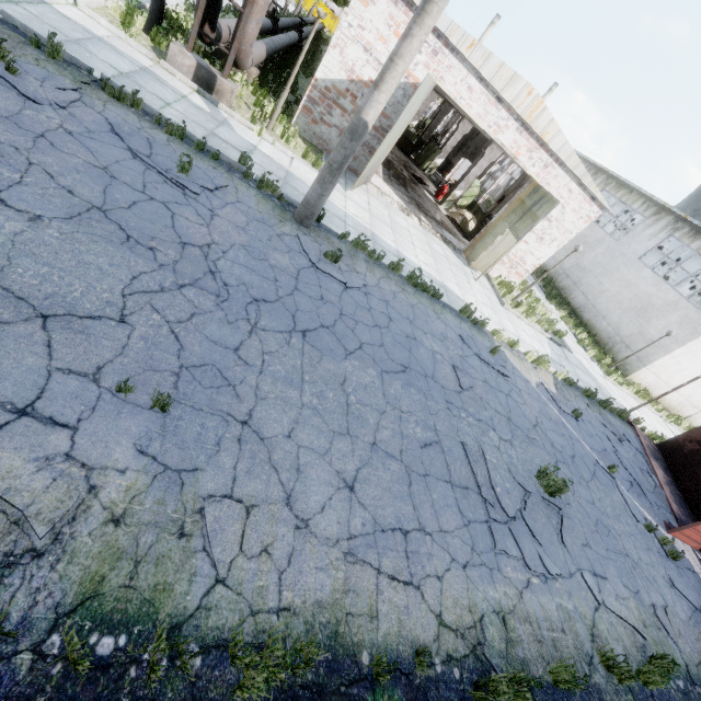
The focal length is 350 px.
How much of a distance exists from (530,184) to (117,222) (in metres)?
14.9

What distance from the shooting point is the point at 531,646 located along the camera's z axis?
179 inches

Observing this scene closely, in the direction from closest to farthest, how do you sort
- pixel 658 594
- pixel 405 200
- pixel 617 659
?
pixel 617 659 → pixel 658 594 → pixel 405 200

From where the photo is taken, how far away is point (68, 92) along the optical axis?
6141mm

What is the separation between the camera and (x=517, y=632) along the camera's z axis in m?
4.61

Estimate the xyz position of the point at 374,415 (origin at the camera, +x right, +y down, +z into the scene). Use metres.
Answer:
(0.38, 1.05, 5.67)

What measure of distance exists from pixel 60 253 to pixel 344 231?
6.80 m

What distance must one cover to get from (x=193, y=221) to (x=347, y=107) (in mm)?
9446

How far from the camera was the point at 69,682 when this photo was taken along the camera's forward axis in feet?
7.48

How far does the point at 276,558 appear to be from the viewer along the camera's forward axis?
3463 mm

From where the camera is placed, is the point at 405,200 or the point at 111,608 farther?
the point at 405,200

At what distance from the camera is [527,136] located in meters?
13.1

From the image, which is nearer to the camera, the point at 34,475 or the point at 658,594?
the point at 34,475

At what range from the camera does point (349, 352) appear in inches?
251

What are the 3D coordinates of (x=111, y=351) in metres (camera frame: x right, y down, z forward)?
(-2.59, 0.01, 3.79)

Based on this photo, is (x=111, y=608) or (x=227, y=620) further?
(x=227, y=620)

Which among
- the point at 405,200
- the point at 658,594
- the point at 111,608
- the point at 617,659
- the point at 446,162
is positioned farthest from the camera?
the point at 446,162

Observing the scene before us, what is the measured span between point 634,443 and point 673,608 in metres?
7.93

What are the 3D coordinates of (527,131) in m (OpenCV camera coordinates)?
(6.57, -8.11, 13.02)

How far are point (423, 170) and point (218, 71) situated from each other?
18153mm

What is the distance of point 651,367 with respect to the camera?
2009 cm

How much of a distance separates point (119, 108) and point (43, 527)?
774cm

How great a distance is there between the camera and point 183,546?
310 centimetres
